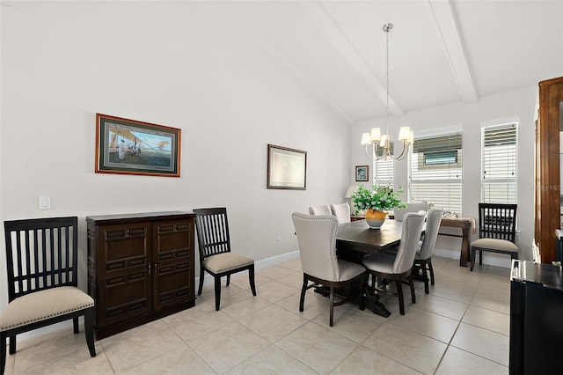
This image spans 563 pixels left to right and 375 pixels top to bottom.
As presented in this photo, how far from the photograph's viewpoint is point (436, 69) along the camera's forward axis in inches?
155

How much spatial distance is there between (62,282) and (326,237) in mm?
2409

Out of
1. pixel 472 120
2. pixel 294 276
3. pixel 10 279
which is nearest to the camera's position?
pixel 10 279

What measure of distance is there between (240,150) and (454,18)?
10.3 ft

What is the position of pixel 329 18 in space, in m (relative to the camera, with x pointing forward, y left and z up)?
(3.34, -0.63, 2.23)

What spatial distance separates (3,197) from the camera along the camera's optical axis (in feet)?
6.89

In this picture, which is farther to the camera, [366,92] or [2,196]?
[366,92]

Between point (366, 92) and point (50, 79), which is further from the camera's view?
point (366, 92)

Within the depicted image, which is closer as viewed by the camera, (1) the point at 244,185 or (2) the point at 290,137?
(1) the point at 244,185

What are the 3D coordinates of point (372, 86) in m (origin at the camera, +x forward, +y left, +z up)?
(4.50, -1.61, 1.79)

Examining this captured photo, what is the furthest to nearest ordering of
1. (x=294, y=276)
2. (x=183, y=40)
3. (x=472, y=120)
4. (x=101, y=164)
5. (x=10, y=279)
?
(x=472, y=120) > (x=294, y=276) > (x=183, y=40) > (x=101, y=164) > (x=10, y=279)

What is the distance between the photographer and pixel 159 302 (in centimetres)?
254

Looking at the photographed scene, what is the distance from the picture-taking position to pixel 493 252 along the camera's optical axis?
3.98 meters

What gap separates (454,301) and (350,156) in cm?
383

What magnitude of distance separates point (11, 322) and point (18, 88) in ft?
6.07

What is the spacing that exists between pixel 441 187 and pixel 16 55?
611 centimetres

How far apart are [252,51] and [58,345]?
4140 millimetres

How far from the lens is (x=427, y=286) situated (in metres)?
3.20

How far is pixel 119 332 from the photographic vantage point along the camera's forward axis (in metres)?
2.29

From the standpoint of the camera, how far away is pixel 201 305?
2863mm

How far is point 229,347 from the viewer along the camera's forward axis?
210 centimetres

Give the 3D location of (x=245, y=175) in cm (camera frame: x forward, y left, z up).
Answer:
(389, 55, 18)

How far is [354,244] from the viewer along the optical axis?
2.46m
